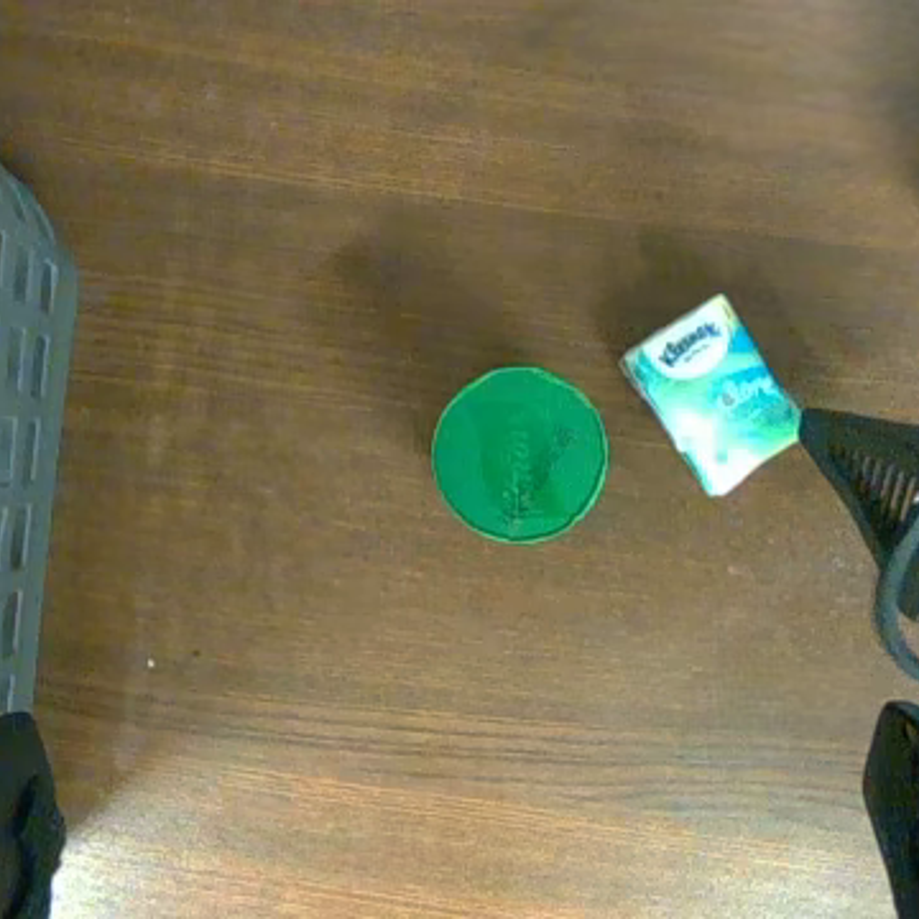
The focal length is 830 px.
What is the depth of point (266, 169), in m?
0.401
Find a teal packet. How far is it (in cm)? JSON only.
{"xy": [698, 371], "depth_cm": 36.1}
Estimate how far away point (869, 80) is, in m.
0.392
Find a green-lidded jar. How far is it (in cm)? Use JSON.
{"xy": [522, 445], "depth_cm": 31.0}
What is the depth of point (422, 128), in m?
0.399
